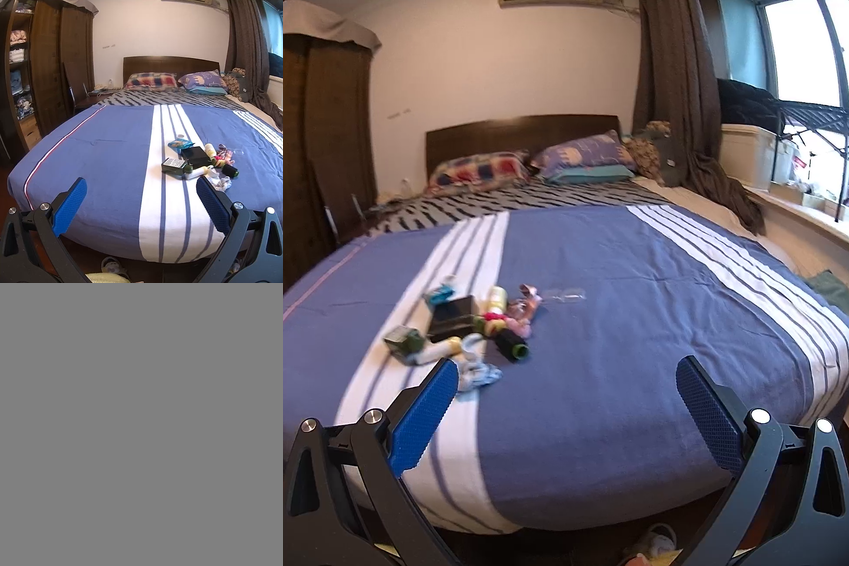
range to the blue striped bedspread at (110, 157) = 16.9 inches
the white tube at (196, 172) depth from viewpoint = 12.8 inches
the chair at (75, 95) depth = 58.4 inches
depth at the blue wrapper at (180, 143) = 16.5 inches
